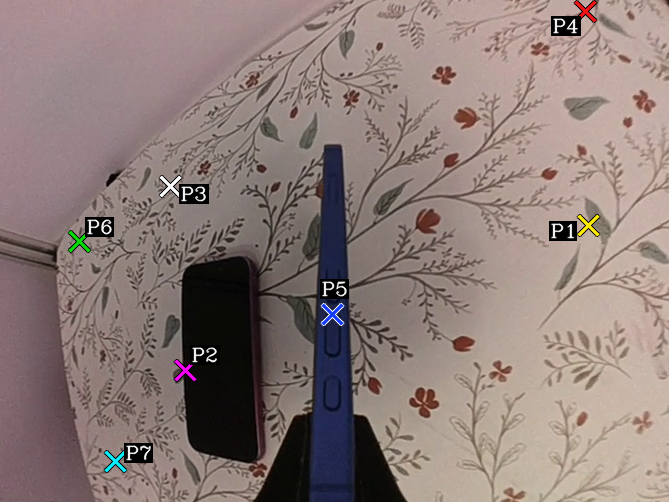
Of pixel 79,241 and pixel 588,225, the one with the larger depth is pixel 79,241.
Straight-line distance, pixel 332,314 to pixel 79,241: 0.45 meters.
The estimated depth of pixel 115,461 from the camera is 0.29 meters.
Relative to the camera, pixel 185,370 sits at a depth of 0.26 meters.
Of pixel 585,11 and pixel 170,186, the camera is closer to pixel 585,11.
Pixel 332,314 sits 0.08 meters from the camera.
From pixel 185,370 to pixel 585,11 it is 0.41 meters.
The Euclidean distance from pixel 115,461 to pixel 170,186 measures 0.29 meters.
